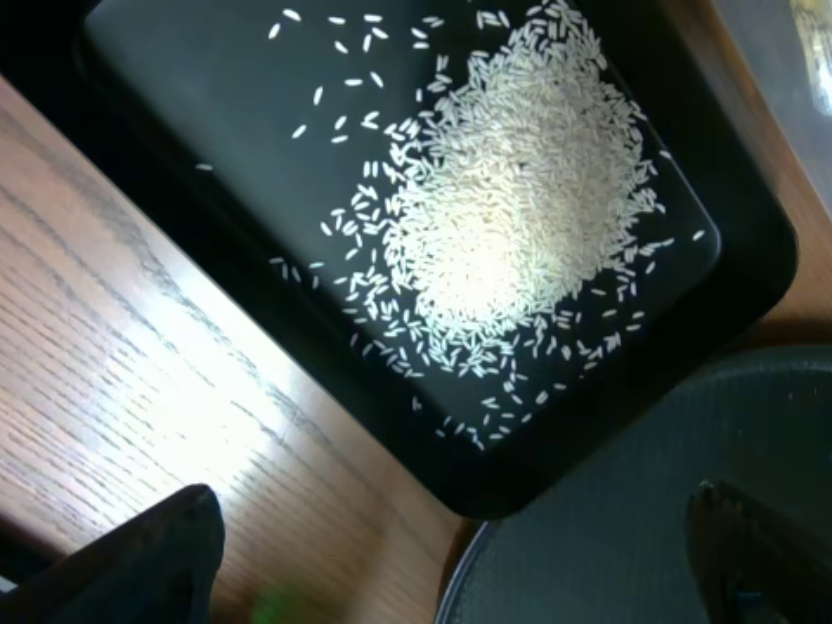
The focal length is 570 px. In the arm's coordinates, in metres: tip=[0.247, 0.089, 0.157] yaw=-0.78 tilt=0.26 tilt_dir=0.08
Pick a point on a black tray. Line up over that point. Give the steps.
Black tray: pixel (146, 77)
Where the gripper would land: (395, 291)
Error right in the picture ≈ -0.095 m
Error up in the picture ≈ 0.089 m
Picture right, in the arm's axes = (cos(yaw), sin(yaw)) = (cos(-0.78), sin(-0.78)) = (0.711, -0.703)
Picture up, in the arm's axes = (-sin(yaw), cos(yaw)) = (0.703, 0.711)
Move = error right × picture right + error up × picture up = -0.095 × (0.711, -0.703) + 0.089 × (0.703, 0.711) = (-0.005, 0.130) m
Goal = tip + move = (0.247, 0.089) + (-0.005, 0.130) = (0.242, 0.219) m
Distance to move = √((-0.005)² + 0.130²) = 0.130 m
Lined up already (within 0.02 m)? 0.130 ≥ 0.02, so no
